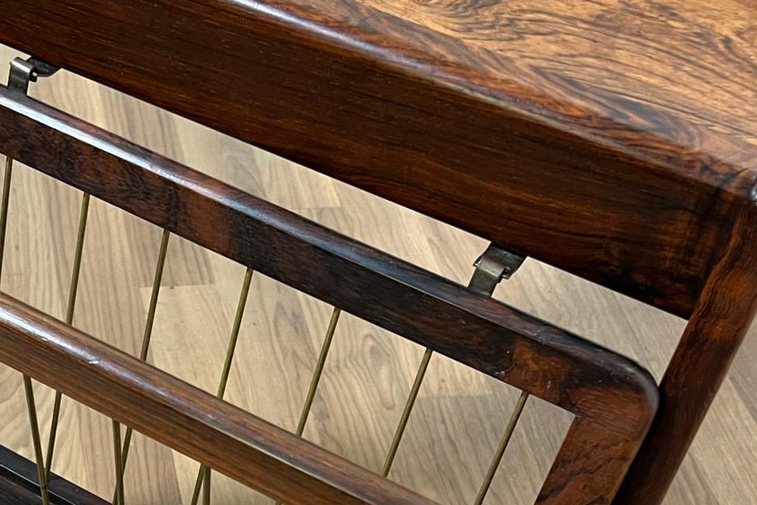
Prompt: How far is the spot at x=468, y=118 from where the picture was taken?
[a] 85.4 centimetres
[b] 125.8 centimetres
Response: a

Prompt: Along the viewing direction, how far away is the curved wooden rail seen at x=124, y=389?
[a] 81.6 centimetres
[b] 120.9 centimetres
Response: a

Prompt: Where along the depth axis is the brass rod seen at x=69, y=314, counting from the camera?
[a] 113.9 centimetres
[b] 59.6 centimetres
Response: a

